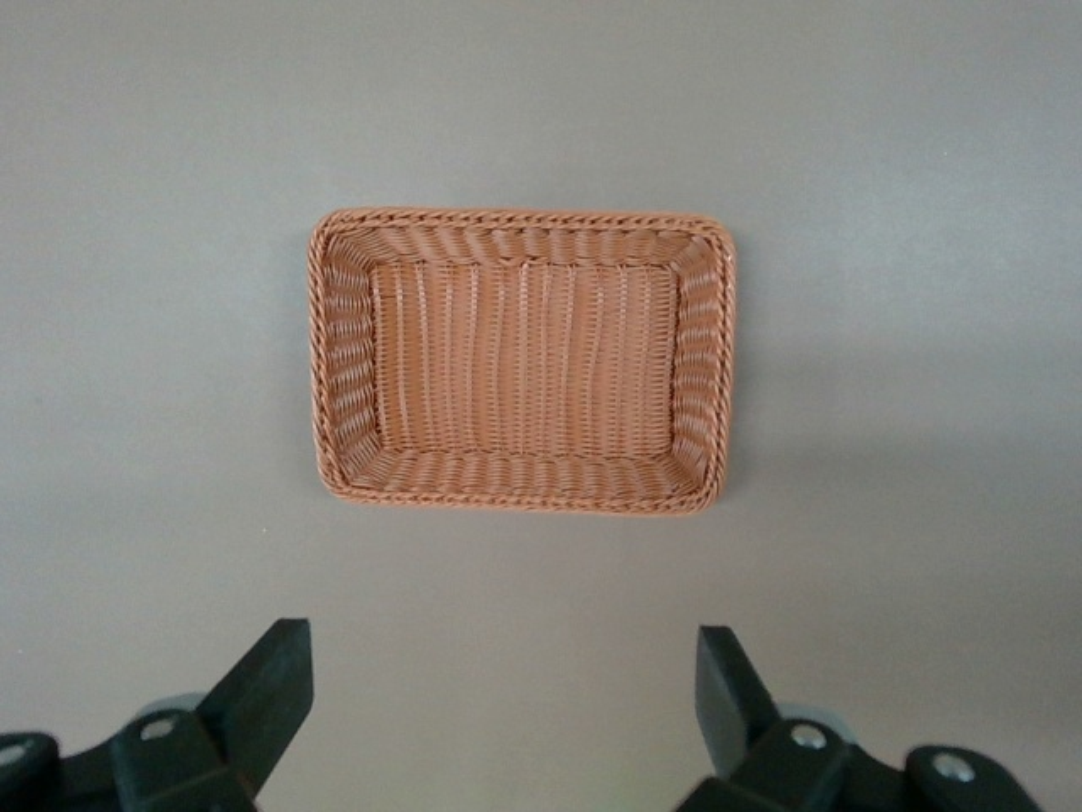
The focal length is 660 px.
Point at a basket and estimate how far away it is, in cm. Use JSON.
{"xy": [513, 359], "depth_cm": 59.2}
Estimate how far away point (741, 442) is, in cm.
60.0
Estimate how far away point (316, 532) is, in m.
0.626
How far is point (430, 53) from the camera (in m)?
0.561
